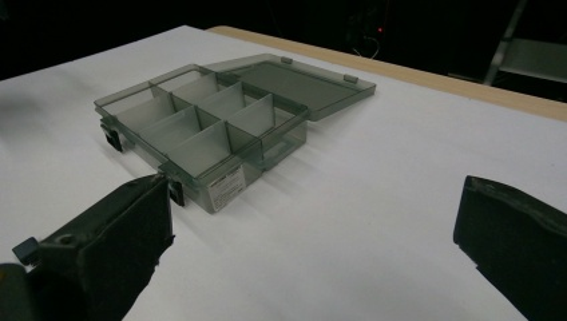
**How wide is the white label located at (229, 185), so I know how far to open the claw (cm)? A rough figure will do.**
approx. 3 cm

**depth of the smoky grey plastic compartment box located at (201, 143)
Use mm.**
approx. 257 mm

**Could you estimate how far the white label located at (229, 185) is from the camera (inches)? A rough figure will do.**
approx. 9 in

